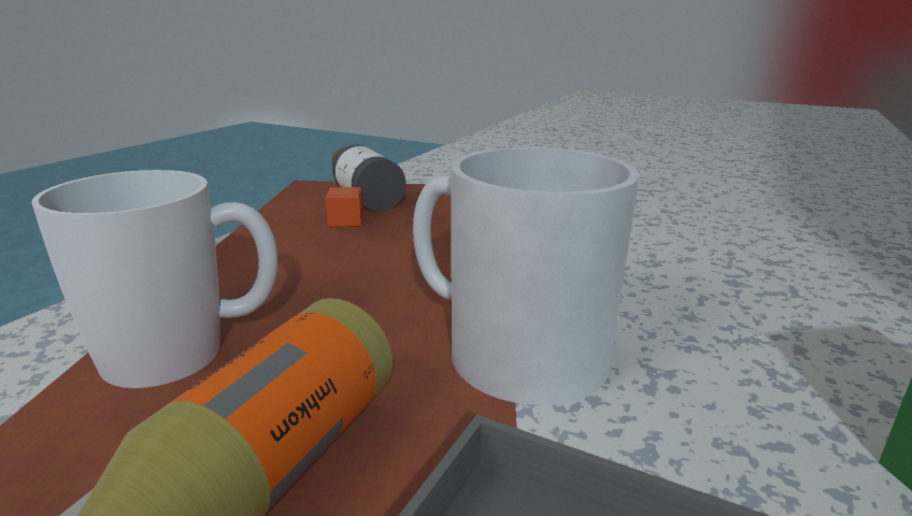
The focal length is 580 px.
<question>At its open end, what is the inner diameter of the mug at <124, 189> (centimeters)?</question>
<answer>7</answer>
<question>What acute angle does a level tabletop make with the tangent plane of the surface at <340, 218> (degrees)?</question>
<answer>90</answer>
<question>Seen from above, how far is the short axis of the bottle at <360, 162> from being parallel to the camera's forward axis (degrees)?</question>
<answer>61</answer>
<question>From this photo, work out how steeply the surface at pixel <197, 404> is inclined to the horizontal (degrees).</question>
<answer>2</answer>
